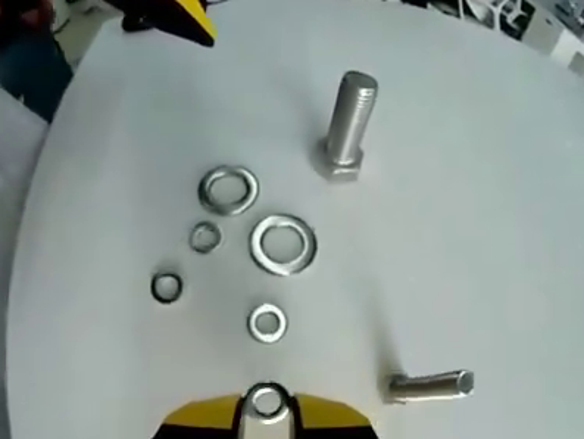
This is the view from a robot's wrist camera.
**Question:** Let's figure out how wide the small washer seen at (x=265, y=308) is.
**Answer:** About 1.9 cm.

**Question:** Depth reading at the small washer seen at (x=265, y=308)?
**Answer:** About 15.3 cm.

